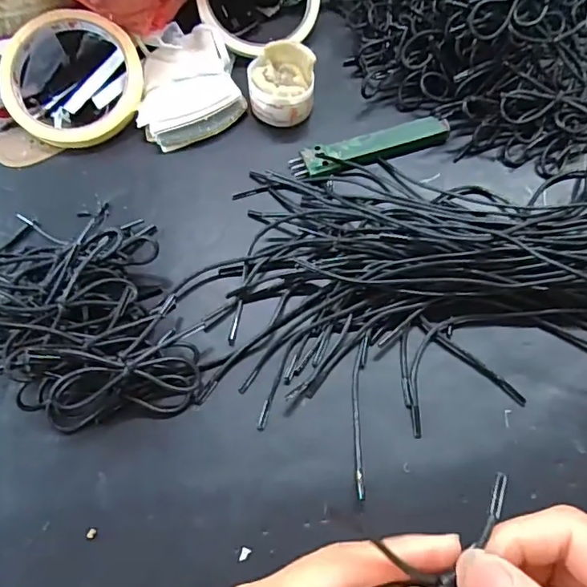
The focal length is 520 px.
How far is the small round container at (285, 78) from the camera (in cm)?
35.4
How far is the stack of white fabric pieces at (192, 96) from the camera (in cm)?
36.4
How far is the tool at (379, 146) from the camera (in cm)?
34.8
